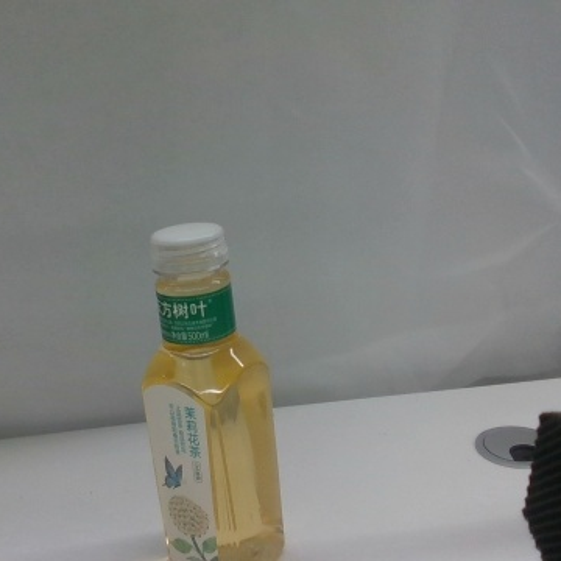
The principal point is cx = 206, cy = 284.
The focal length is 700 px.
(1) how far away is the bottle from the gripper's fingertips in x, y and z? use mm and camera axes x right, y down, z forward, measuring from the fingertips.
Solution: -6, 19, 237
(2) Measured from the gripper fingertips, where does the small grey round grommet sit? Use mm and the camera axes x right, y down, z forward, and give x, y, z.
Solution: 208, 83, 389
